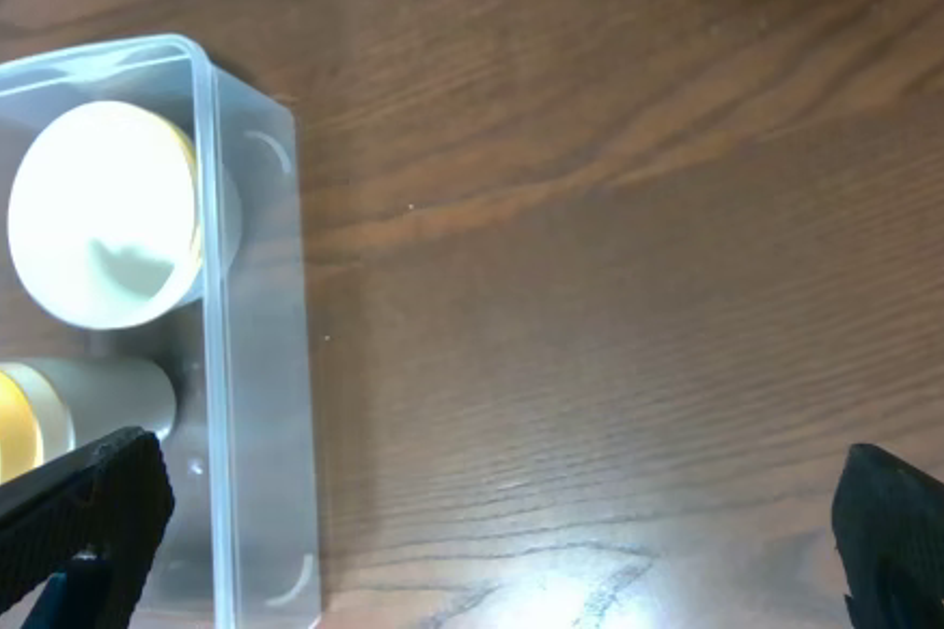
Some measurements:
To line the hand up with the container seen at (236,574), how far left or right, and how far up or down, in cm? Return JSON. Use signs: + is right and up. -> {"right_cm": -10.9, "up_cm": -18.0}
